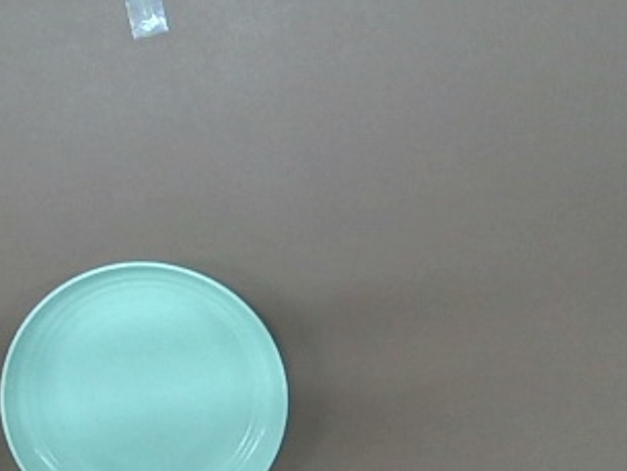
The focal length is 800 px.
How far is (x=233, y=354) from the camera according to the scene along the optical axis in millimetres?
556

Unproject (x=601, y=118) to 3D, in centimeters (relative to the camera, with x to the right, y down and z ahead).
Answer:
(19.3, -7.8, 57.8)

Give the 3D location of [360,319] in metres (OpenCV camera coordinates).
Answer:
(0.032, 0.060, 0.573)

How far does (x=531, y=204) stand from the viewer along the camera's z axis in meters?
0.579

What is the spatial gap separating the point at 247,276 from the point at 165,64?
155mm

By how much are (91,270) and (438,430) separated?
0.276 metres

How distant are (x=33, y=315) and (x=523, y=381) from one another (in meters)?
0.351

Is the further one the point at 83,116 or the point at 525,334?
the point at 525,334

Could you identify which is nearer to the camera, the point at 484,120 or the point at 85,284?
the point at 85,284

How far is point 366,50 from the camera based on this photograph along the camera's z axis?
0.552 metres

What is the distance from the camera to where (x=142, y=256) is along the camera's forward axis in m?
0.549

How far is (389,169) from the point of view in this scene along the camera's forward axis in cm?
56.4

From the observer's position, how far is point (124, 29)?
0.529 meters

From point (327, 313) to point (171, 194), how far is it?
0.138 m

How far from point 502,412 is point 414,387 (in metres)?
0.068

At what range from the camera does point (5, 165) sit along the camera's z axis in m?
0.529

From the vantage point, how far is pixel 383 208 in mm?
566

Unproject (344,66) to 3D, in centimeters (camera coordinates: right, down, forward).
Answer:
(1.9, -11.2, 55.1)

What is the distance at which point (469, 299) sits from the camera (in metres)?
0.582

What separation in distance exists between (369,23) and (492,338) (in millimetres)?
236
